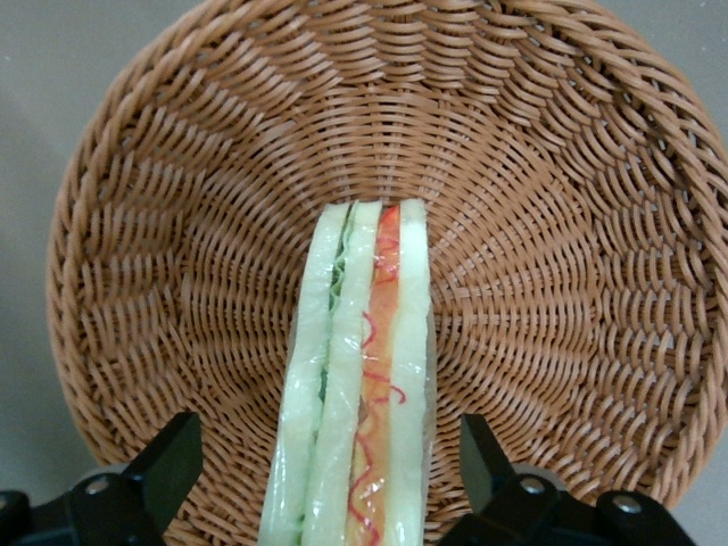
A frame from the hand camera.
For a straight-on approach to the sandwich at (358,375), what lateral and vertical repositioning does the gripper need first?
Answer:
Right by 0.009 meters / up by 0.020 meters.
